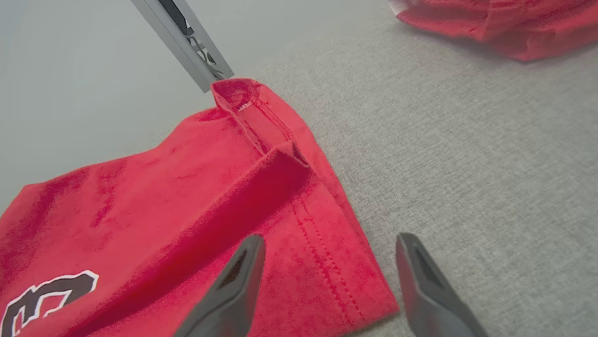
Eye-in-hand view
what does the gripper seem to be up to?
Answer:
grabbing or folding clothing
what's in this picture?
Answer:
a red piece of clothing with a dark and white print lies crumpled on a grey fabric surface, with two dark gripper fingers reaching toward its edge and more red fabric at the top right.
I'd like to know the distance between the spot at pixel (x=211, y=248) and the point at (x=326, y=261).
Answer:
approx 5.9 cm
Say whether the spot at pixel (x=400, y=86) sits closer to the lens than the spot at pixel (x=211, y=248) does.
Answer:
No.
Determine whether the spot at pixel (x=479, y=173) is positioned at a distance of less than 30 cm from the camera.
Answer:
Yes.
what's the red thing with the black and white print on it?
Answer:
a red garment, maybe a shirt
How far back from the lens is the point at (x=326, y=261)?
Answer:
Looks like 11.4 cm.
